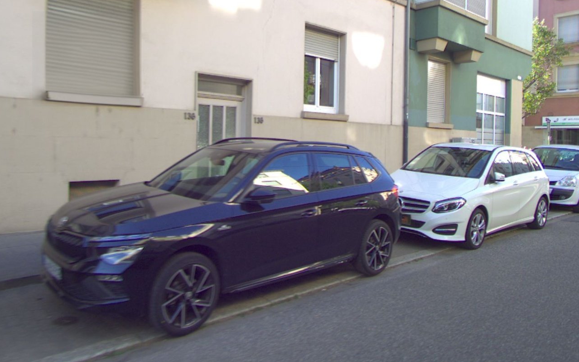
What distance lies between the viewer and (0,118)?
5.87 metres

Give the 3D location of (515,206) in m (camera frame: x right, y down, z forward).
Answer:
(3.84, 0.40, 7.99)

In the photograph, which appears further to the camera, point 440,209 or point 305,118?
point 305,118

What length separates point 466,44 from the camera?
1396cm

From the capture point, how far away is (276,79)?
9403 millimetres

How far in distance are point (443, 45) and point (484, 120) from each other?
5070 millimetres

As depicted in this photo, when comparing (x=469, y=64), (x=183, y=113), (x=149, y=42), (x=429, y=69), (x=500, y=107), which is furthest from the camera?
(x=500, y=107)

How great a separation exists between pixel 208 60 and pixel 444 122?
8753mm

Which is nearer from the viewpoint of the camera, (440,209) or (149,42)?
(440,209)

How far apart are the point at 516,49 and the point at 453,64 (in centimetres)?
528

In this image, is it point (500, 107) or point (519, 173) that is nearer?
point (519, 173)

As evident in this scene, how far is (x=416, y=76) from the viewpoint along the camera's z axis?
13.2 meters

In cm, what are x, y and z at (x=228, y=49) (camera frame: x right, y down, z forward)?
(-118, -245, 848)

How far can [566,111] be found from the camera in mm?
32174

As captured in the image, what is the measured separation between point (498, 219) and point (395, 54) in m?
6.24

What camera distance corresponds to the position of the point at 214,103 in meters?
8.61

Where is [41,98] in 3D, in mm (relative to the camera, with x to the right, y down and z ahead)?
(-3577, -1128, 6202)

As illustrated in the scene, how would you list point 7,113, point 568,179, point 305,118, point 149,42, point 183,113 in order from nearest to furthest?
point 7,113 → point 149,42 → point 183,113 → point 305,118 → point 568,179

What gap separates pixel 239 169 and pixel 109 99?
3510mm

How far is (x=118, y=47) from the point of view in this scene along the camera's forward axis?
7.40 meters

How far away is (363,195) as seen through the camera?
16.9 feet

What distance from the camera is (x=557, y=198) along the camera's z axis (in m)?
11.2

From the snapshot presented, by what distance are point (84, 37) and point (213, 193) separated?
30.1 ft
